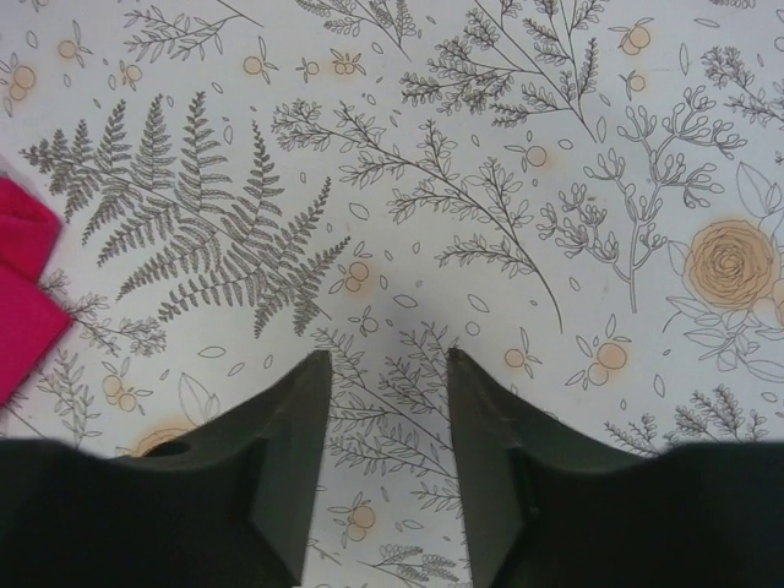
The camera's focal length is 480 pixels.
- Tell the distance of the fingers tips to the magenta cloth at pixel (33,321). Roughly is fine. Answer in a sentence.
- It measures 17 centimetres.
